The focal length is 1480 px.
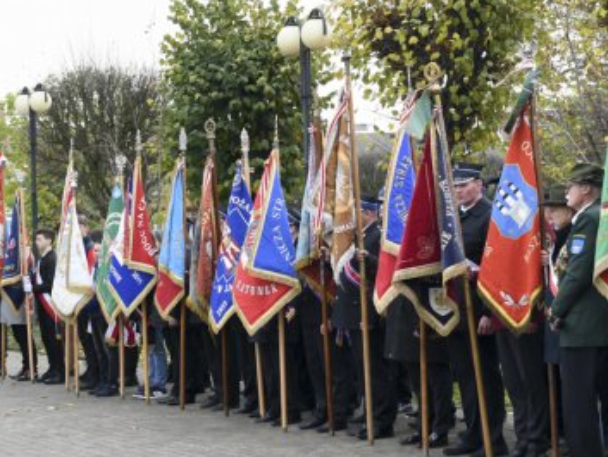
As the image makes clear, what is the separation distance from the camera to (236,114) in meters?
21.8

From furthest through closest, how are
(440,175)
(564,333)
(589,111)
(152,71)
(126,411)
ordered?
(152,71)
(589,111)
(126,411)
(440,175)
(564,333)

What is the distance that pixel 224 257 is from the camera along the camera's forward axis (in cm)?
1362

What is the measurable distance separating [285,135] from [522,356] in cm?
1230

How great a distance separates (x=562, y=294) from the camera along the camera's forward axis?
9.34 metres

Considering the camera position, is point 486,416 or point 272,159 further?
point 272,159

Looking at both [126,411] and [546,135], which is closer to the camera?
[126,411]

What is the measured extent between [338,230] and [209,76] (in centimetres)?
972

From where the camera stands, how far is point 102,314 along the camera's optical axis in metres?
16.1

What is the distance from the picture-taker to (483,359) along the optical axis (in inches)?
441

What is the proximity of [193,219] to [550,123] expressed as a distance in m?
8.79

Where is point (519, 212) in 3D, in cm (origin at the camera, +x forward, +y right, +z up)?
(1026, 148, 11)

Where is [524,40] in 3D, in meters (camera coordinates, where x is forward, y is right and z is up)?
(20.50, 3.02, 2.58)

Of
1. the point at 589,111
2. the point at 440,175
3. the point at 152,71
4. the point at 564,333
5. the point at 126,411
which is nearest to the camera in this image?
the point at 564,333

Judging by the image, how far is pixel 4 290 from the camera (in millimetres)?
18118

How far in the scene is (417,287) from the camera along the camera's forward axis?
11.3 metres

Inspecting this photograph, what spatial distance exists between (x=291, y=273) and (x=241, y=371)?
1789 millimetres

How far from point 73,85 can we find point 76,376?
21.5 m

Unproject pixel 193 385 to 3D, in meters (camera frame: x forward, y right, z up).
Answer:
(15.22, -1.14, -1.62)

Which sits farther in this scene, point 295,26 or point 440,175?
point 295,26

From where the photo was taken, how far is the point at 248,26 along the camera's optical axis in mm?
22017

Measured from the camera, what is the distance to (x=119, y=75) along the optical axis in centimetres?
3728

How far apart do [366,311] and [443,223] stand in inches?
51.4
